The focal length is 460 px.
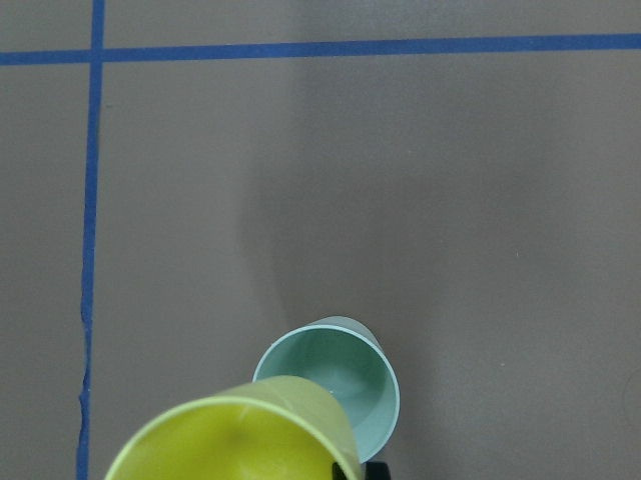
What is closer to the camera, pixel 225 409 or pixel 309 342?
pixel 225 409

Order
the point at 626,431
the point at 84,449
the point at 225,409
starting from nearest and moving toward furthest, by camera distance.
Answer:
the point at 225,409 → the point at 626,431 → the point at 84,449

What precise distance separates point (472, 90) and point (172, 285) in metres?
0.243

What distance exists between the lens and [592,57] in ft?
0.972

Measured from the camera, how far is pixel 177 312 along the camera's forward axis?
12.82 inches

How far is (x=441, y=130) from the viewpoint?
1.005 ft

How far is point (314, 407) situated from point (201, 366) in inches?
6.46

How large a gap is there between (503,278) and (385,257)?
7.8 cm

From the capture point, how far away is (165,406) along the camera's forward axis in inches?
12.87

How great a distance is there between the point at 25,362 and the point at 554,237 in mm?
381

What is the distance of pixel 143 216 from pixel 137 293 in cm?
5.5

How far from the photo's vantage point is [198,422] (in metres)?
0.184

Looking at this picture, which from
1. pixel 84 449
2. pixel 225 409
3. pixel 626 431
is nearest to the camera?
pixel 225 409

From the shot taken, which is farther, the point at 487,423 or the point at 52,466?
the point at 52,466

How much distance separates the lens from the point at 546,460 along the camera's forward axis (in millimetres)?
301

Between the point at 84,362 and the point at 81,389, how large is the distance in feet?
0.065

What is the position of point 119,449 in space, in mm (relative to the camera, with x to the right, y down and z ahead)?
(-144, 152, 331)

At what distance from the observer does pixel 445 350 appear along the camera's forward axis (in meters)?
0.307

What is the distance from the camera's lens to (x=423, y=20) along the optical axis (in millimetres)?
307

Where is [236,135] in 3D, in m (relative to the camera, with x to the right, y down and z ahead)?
(-0.058, -0.071, 0.320)

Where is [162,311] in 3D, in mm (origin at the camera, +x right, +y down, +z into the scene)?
(-112, 52, 327)

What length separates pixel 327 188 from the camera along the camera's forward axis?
31.4cm

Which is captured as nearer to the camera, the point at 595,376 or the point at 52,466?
the point at 595,376
